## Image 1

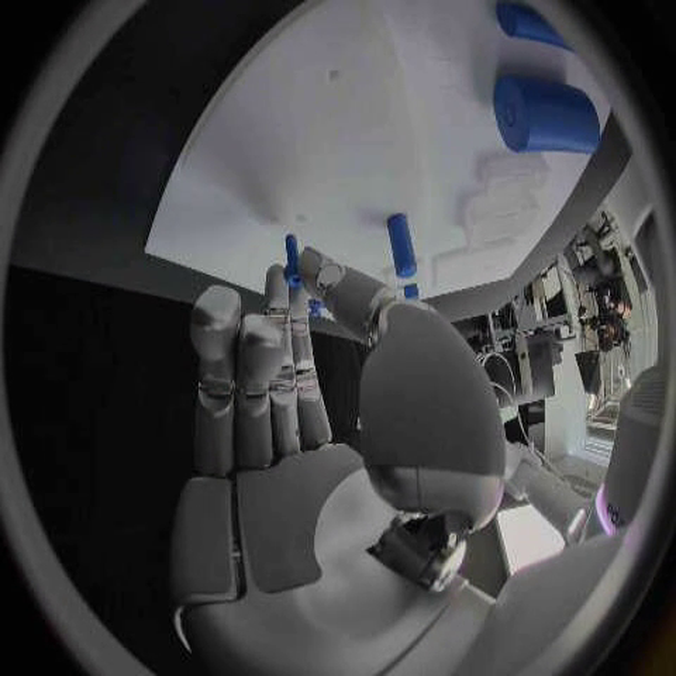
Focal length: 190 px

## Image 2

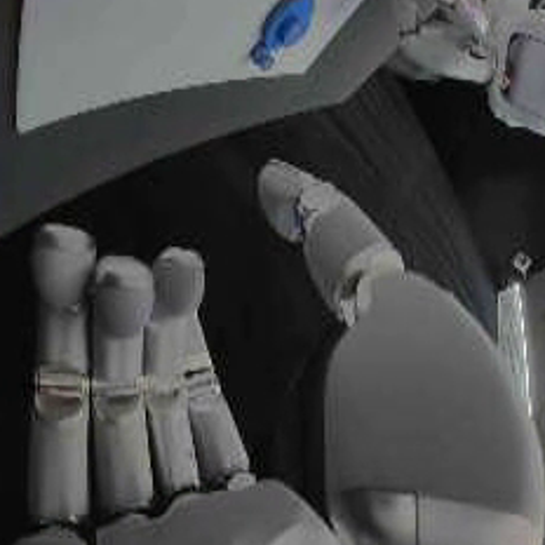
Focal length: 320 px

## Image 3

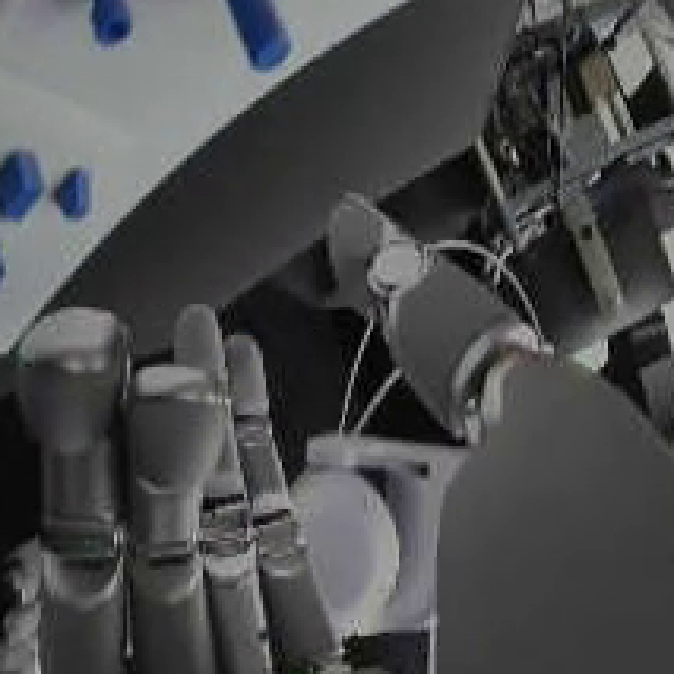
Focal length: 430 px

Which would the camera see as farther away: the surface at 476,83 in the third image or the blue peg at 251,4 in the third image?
surface at 476,83 in the third image
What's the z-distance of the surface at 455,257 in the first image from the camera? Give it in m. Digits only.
0.204
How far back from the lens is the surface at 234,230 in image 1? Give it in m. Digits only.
0.132
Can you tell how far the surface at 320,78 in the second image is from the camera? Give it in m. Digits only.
0.559
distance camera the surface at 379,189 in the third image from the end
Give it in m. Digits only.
0.114
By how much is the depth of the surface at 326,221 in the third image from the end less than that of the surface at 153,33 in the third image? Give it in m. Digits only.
0.024
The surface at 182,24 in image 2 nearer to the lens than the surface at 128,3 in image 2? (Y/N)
N.
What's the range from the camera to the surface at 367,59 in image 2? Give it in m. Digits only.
0.647
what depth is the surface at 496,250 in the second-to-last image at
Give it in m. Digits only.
2.776
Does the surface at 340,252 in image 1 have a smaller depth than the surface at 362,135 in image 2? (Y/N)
Y.
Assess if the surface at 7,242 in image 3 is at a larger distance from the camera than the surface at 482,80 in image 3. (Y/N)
N.
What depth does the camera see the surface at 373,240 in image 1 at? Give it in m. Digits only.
0.175
